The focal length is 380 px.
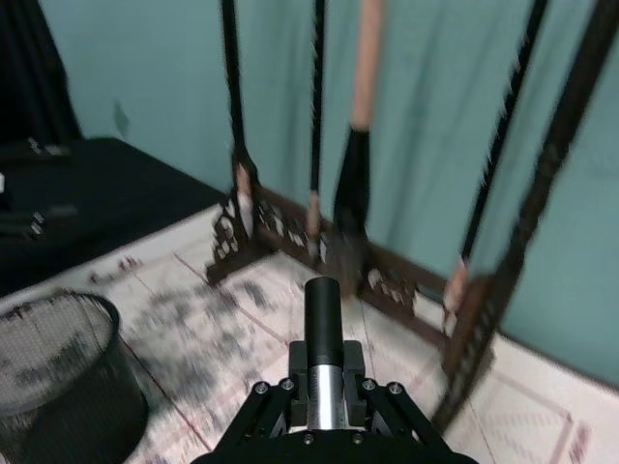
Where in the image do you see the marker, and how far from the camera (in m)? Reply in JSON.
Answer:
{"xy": [325, 308], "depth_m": 0.167}

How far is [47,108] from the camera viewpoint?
0.864 metres

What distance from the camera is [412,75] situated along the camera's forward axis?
0.321 m

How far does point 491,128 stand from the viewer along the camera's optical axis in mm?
298

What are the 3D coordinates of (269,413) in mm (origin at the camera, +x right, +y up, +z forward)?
(-13, -63, 131)

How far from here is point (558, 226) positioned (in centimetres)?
29.7

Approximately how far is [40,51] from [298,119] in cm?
72.9

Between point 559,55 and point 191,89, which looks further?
point 191,89

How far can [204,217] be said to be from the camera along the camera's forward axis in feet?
1.422

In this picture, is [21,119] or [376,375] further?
[21,119]

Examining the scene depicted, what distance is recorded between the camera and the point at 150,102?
0.627 meters

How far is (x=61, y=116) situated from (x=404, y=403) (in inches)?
40.25

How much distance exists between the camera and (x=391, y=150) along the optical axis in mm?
366

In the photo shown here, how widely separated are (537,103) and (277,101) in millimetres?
268

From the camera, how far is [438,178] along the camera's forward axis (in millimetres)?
347

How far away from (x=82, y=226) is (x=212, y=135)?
212 mm

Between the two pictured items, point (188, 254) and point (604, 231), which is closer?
point (604, 231)

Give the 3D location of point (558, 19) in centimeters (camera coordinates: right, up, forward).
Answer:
(16.4, 13.8, 24.6)
